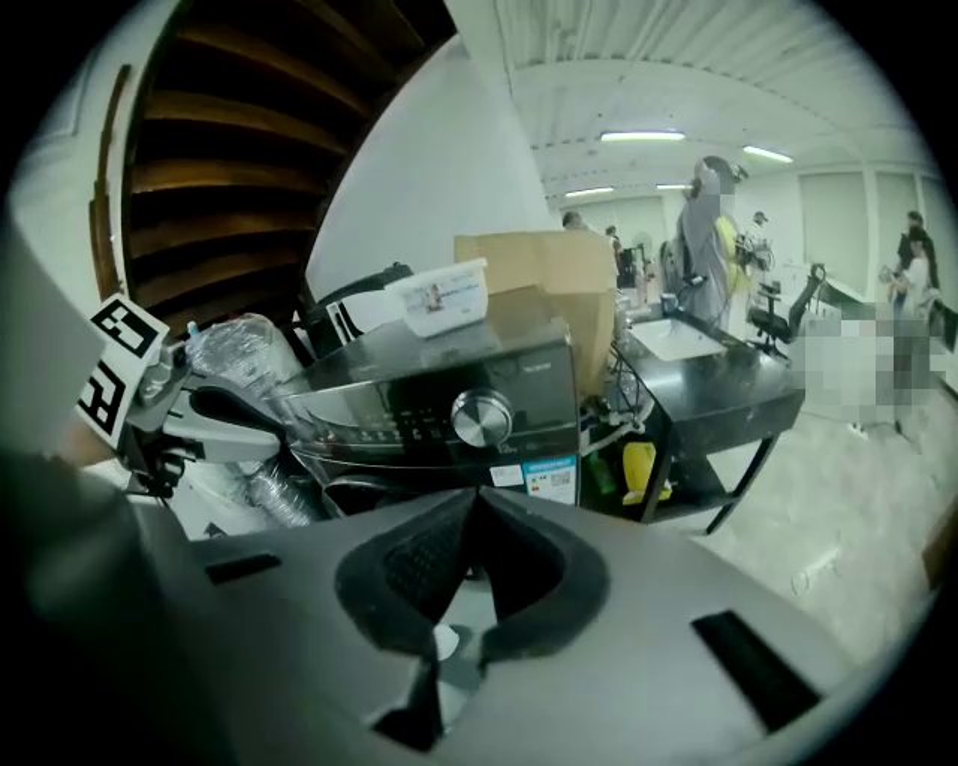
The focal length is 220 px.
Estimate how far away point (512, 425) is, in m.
0.239
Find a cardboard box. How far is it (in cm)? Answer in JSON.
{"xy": [547, 277], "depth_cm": 67.9}
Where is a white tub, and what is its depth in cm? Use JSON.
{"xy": [442, 295], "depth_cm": 33.7}
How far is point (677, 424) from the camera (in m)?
0.407
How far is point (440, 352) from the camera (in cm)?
26.5
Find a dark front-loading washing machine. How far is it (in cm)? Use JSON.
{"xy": [451, 391], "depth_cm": 23.2}
